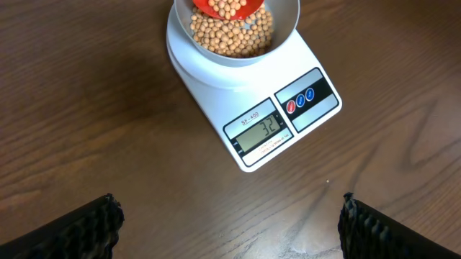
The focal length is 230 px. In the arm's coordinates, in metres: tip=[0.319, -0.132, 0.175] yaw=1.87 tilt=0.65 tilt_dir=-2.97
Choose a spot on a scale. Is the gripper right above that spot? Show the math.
Scale: at (217, 94)
Where the gripper would land: (215, 187)
Error right in the picture ≈ -0.002 m
Error up in the picture ≈ 0.104 m
Picture right, in the arm's axes = (cos(yaw), sin(yaw)) = (cos(1.87), sin(1.87)) = (-0.295, 0.956)
Picture up, in the arm's axes = (-sin(yaw), cos(yaw)) = (-0.956, -0.295)
Move = error right × picture right + error up × picture up = -0.002 × (-0.295, 0.956) + 0.104 × (-0.956, -0.295) = (-0.099, -0.033) m
Goal = tip + move = (0.319, -0.132) + (-0.099, -0.033) = (0.220, -0.165) m
Distance to move = √((-0.099)² + (-0.033)²) = 0.104 m
Lined up (within 0.02 m)? 0.104 ≥ 0.02, so no
